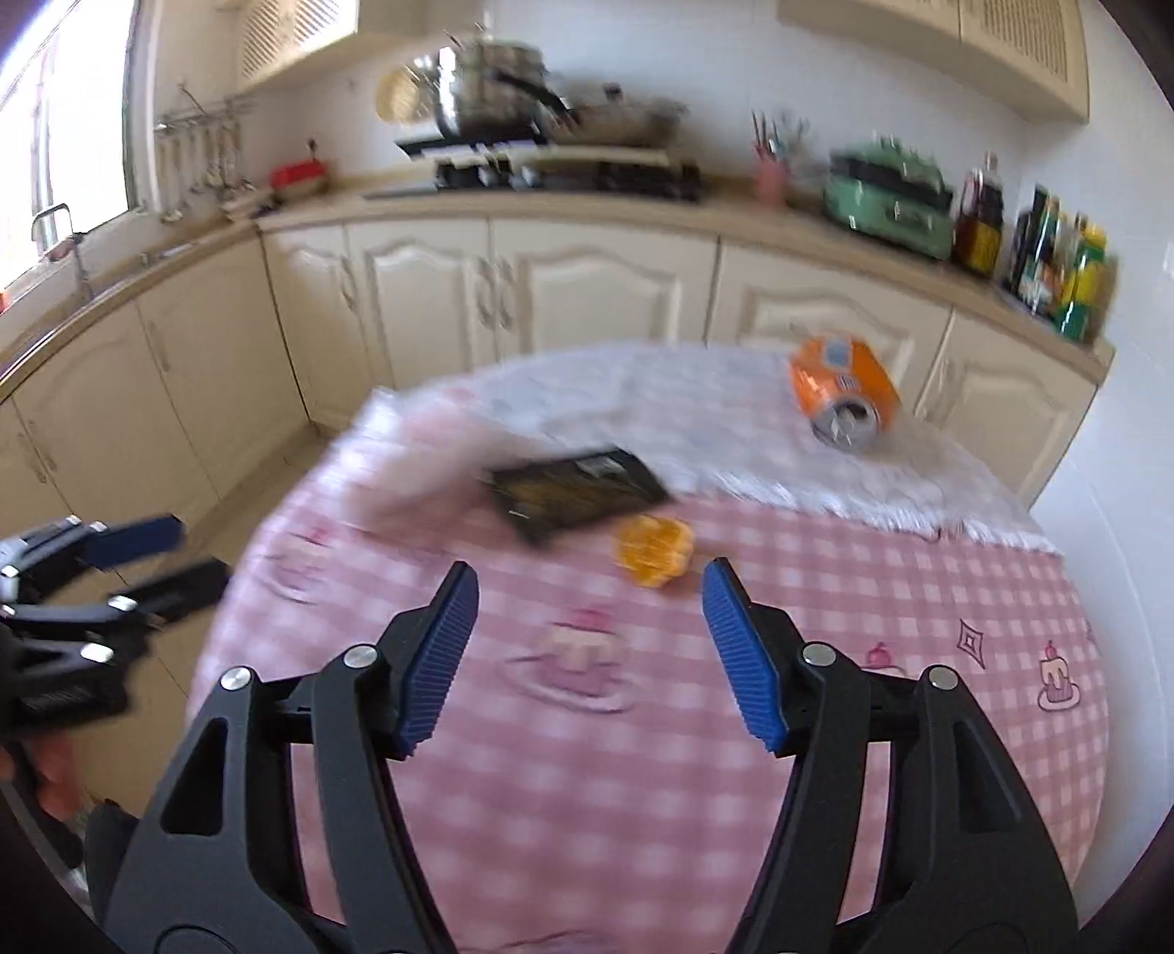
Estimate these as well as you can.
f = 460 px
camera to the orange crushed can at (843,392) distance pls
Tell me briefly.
Measured from the camera, the orange crushed can at (843,392) is 11 in away.
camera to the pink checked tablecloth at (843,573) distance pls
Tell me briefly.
Measured from the camera, the pink checked tablecloth at (843,573) is 9 in away.
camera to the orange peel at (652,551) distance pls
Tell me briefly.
Measured from the camera, the orange peel at (652,551) is 9 in away.
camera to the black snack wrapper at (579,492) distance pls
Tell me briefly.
Measured from the camera, the black snack wrapper at (579,492) is 10 in away.
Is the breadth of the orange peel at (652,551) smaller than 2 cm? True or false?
False
